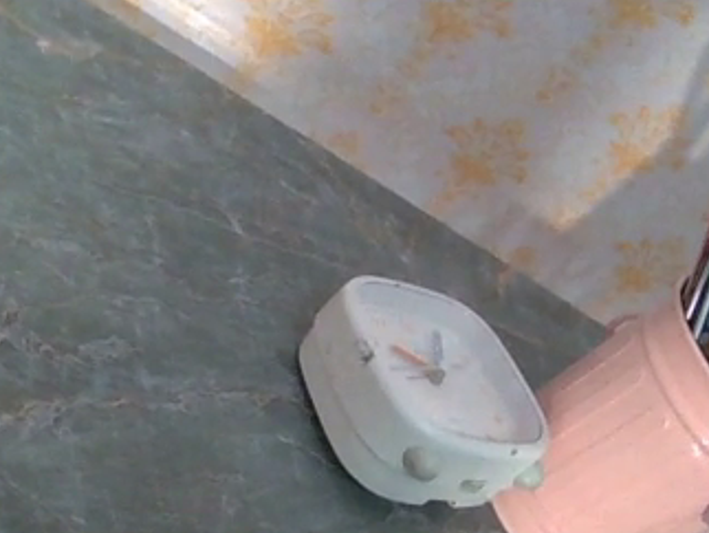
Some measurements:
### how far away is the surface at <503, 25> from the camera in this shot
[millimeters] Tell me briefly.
Maybe 471 millimetres.

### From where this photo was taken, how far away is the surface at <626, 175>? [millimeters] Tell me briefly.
Approximately 531 millimetres.

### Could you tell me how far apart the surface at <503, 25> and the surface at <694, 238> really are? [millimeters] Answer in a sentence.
They're about 197 millimetres apart.

